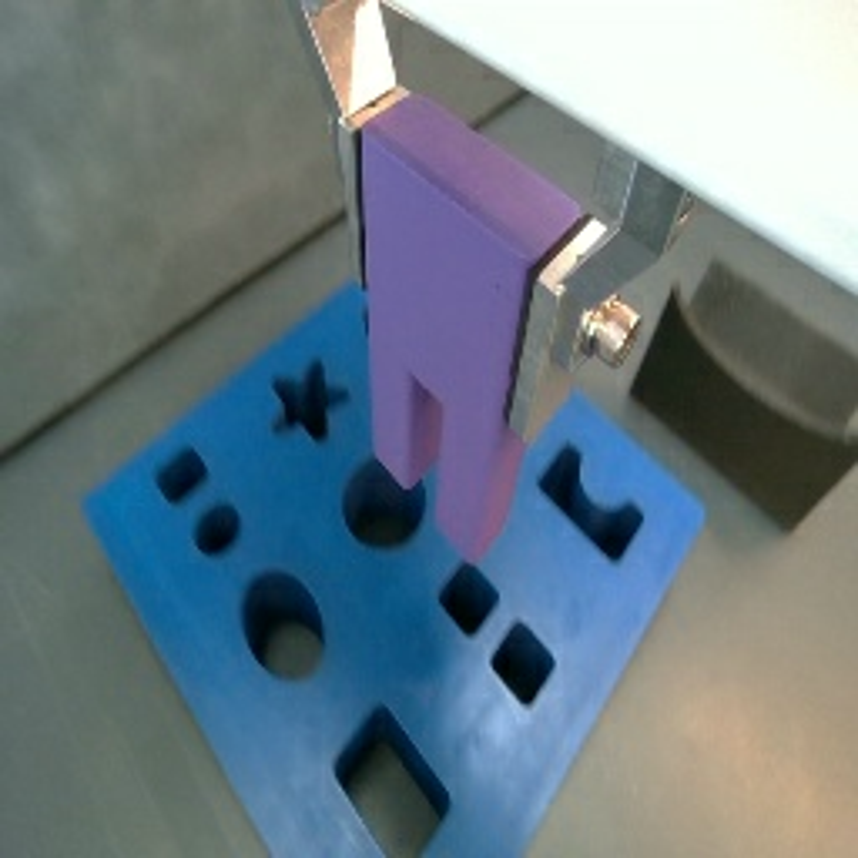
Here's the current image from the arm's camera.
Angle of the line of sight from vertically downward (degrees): 37 degrees
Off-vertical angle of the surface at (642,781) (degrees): 90 degrees
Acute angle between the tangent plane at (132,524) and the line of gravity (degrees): 90 degrees
